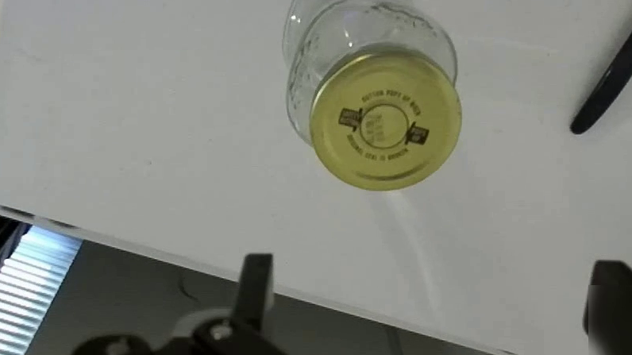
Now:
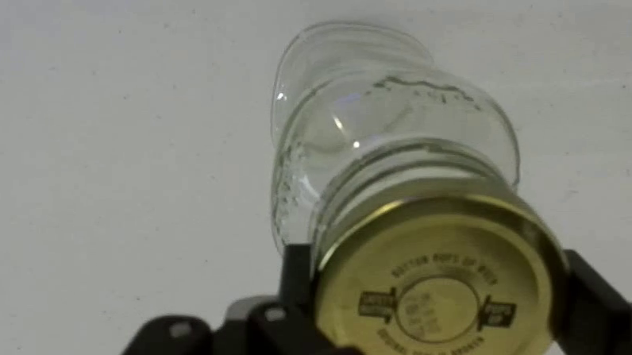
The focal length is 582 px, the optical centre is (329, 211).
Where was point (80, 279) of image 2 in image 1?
[107, 138]
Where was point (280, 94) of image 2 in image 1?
[294, 16]
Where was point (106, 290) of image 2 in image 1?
[126, 151]
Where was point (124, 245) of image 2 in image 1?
[147, 116]
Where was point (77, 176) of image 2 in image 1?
[120, 53]
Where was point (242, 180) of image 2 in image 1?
[250, 78]
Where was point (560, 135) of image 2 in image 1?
[496, 84]
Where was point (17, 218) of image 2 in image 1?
[64, 79]
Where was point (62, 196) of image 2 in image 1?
[105, 67]
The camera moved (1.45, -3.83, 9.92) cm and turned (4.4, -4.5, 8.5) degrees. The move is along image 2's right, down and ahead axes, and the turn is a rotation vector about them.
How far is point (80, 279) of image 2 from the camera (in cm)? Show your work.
Same point in image 1: (107, 138)
Lens distortion: small
With the camera's turn undone = (107, 138) rotated by (-4.4, 4.5, -8.5) degrees = (154, 213)
Disparity in x = 154 - 80 = 74 px
Pixels from centre = 154 - 329 = -175 px
Depth = (focal length × move right - pixels from centre × move ahead) / disparity = (582 × 1.45 - (-175) × 9.92) / 74 = (843.9 - (-1736)) / 74 = 2579.9 / 74 = 34.9 cm
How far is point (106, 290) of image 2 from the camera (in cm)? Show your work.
Same point in image 1: (126, 151)
Lens distortion: small
With the camera's turn undone = (126, 151) rotated by (-4.4, 4.5, -8.5) degrees = (173, 223)
Disparity in x = 173 - 106 = 67 px
Pixels from centre = 173 - 329 = -156 px
Depth = (focal length × move right - pixels from centre × move ahead) / disparity = (582 × 1.45 - (-156) × 9.92) / 67 = (843.9 - (-1547.52)) / 67 = 2391.42 / 67 = 35.7 cm
